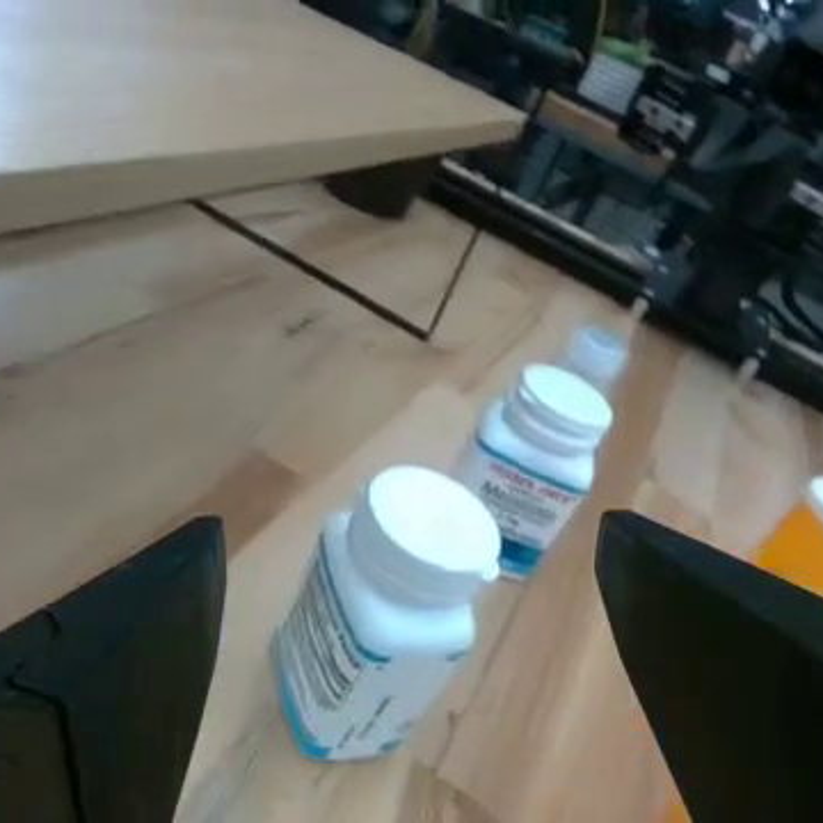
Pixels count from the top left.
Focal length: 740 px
(1) Need the white bottle at [373, 636]'s length.
1: 17.9 cm
2: 9.2 cm
Solution: 2
(2) To grasp the white bottle at [373, 636], what opening width is needed?
1: 2.6 cm
2: 1.4 cm
3: 4.9 cm
Solution: 3
(3) How much distance separates the camera from the white bottle at [373, 636]?
1: 19.3 cm
2: 38.5 cm
Solution: 1
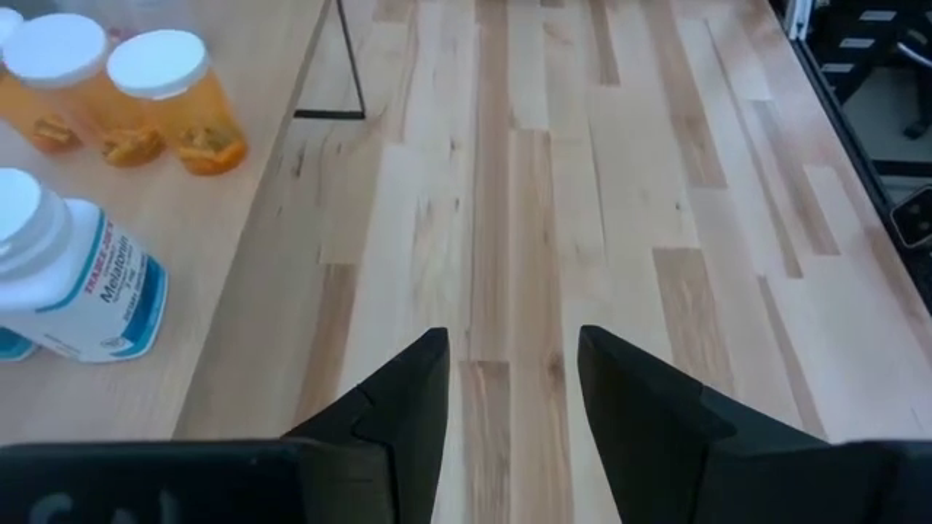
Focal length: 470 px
(4) To grasp the orange bottle at [160, 72], what opening width is needed?
1: 2.3 cm
2: 3.9 cm
Solution: 2
(5) How much distance separates the camera from the white bottle at [82, 281]?
1: 17.7 cm
2: 9.0 cm
Solution: 1
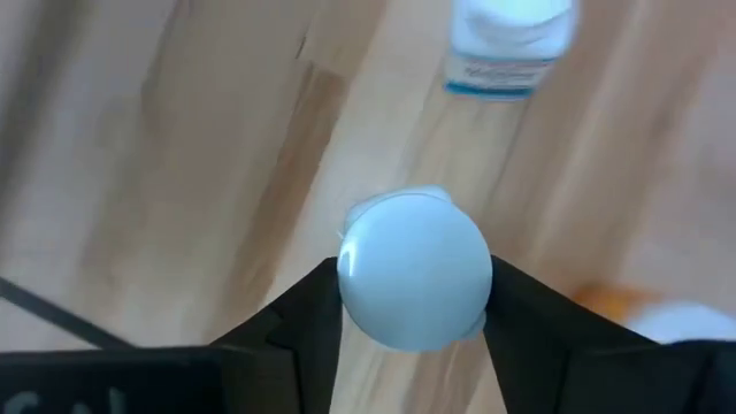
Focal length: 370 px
(6) To grasp the white cap at [415, 271], what opening width is needed?
1: 3.9 cm
2: 2.3 cm
Solution: 1
(7) How much distance separates the camera from the white cap at [415, 271]?
1: 9.4 cm
2: 5.3 cm
Solution: 1
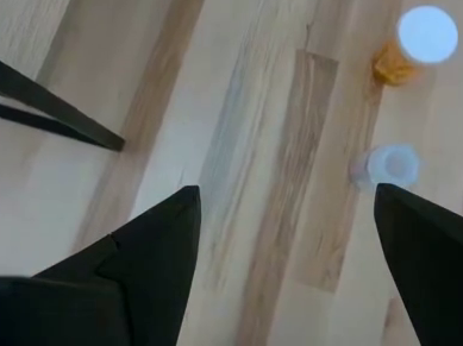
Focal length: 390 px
(8) How much distance separates the camera from the white cap at [427, 29]?
1: 28.2 cm
2: 133.2 cm
3: 61.3 cm
Solution: 1
